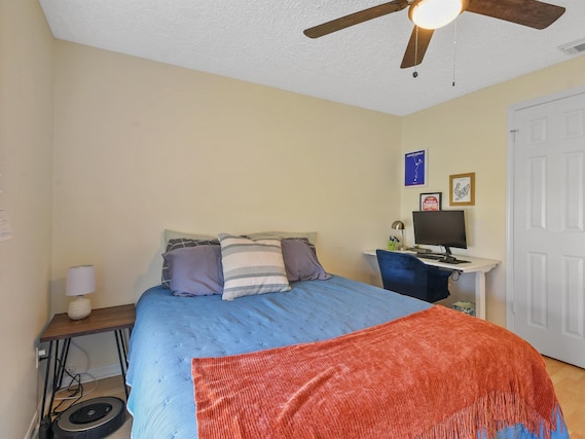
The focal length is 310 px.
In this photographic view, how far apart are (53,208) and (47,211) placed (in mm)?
123

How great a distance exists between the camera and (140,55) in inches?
94.7

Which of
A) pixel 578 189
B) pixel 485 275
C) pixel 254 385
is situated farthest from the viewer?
pixel 485 275

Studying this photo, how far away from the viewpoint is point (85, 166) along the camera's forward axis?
2271 mm

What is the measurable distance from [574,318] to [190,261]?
9.77 ft

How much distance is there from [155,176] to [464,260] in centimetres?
279

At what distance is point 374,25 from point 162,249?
7.29ft

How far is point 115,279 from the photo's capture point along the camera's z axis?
7.74ft

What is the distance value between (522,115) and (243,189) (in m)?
2.57

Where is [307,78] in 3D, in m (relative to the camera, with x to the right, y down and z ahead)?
(0.14, -1.26, 2.76)

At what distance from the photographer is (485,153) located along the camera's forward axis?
2893 millimetres

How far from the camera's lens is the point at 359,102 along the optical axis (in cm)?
333

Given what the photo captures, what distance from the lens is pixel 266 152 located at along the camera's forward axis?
2944mm

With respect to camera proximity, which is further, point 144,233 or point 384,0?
point 144,233

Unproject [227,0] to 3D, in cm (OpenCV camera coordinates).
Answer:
(-37, -125, 178)

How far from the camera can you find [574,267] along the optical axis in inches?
91.0

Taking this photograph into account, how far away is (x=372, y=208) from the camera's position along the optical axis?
11.8ft

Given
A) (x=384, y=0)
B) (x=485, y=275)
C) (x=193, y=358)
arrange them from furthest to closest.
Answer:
1. (x=485, y=275)
2. (x=384, y=0)
3. (x=193, y=358)

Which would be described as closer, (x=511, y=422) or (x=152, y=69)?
(x=511, y=422)

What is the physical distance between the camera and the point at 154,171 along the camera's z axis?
248cm

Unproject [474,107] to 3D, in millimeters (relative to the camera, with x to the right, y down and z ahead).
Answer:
(1825, -1120, 2986)

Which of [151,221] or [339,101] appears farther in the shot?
[339,101]

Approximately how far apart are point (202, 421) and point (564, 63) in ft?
11.1
